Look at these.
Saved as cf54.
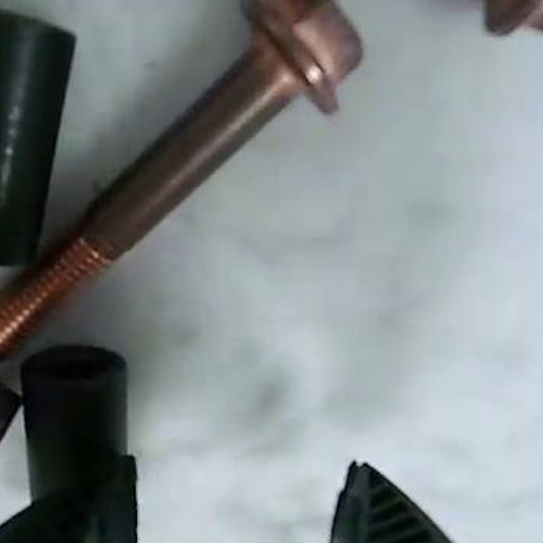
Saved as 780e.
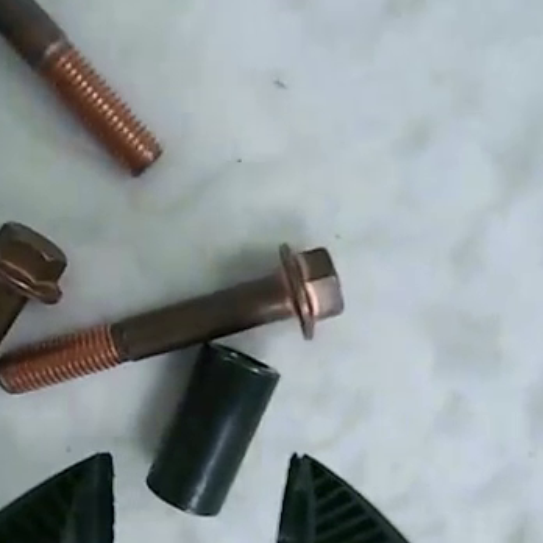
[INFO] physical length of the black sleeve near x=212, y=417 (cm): 3.5
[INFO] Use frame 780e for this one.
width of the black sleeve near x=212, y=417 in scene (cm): 1.6
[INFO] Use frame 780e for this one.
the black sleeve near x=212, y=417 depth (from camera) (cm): 14.2
